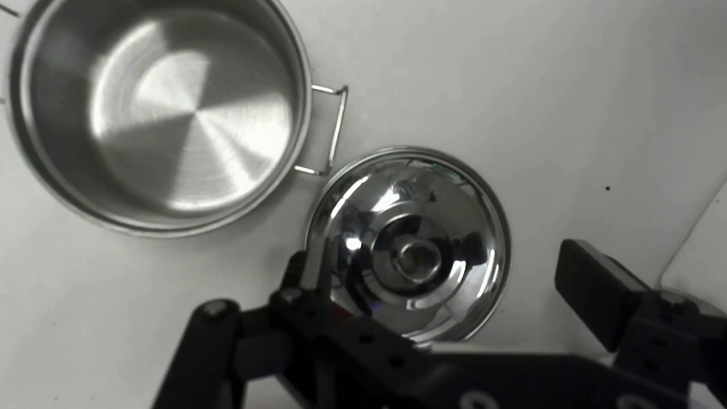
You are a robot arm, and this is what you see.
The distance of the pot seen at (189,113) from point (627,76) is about 20.1 centimeters.
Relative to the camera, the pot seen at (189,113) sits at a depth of 17.8 centimeters.
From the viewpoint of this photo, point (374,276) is 18.4 centimeters away.
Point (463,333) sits 18.9 centimeters from the camera.
